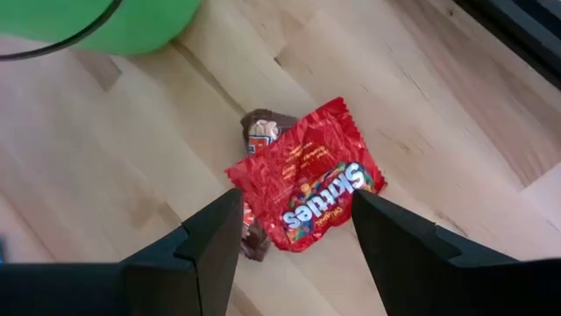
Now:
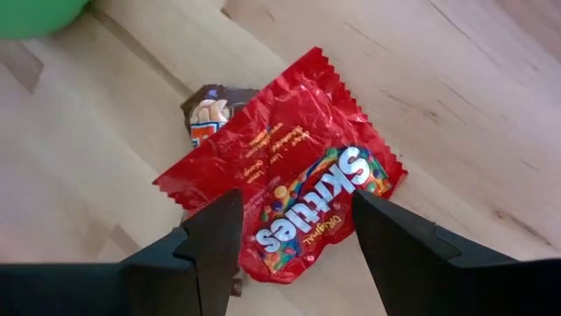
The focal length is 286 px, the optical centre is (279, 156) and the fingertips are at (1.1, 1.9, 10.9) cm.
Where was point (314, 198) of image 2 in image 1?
[326, 194]
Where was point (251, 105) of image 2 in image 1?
[294, 129]
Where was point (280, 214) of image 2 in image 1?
[303, 202]
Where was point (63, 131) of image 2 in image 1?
[132, 128]
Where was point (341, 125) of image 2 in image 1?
[349, 148]
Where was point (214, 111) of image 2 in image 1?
[267, 128]
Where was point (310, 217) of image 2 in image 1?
[322, 206]
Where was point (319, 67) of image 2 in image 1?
[340, 109]
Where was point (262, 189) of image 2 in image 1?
[292, 184]
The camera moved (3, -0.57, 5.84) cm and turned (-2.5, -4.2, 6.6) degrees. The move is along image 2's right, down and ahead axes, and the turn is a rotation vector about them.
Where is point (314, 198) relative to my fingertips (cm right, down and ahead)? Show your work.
Same point in image 1: (326, 194)
Lens distortion: small
Corrected for the turn = (326, 194) rotated by (2.5, 4.2, -6.6) degrees = (351, 175)
Disparity in x = 351 - 314 = 37 px
Pixels from centre = 351 - 279 = 72 px
Depth = (focal length * move right - pixels from centre * move ahead) / disparity = (286 * 3 - 72 * 5.84) / 37 = (858 - 420.48) / 37 = 437.52 / 37 = 11.8 cm
Right of the camera = (x - centre x) * depth / focal length = (314 - 279) * 11.8 / 286 = 1.4 cm
Down from the camera = (y - centre y) * depth / focal length = (198 - 156) * 11.8 / 286 = 1.7 cm
From the fingertips = (right, down, depth) - fingertips = (1.4, 1.7, 11.8) - (1.1, 1.9, 10.9) = (0.3, -0.2, 0.9) cm
If I closed now, would that point be between the fingertips? maybe
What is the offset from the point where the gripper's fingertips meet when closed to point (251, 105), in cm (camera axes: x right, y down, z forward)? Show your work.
Same point in image 1: (294, 129)
Lens distortion: small
Corrected for the turn = (294, 129) rotated by (2.5, 4.2, -6.6) degrees = (311, 113)
Disparity in x = 311 - 251 = 60 px
Pixels from centre = 311 - 279 = 32 px
Depth = (focal length * move right - pixels from centre * move ahead) / disparity = (286 * 3 - 32 * 5.84) / 60 = (858 - 186.88) / 60 = 671.12 / 60 = 11.2 cm
Right of the camera = (x - centre x) * depth / focal length = (251 - 279) * 11.2 / 286 = -1.1 cm
Down from the camera = (y - centre y) * depth / focal length = (105 - 156) * 11.2 / 286 = -2.0 cm
From the fingertips = (right, down, depth) - fingertips = (-1.1, -2.0, 11.2) - (1.1, 1.9, 10.9) = (-2.2, -3.9, 0.3) cm
If I closed now, would that point be between the fingertips? no
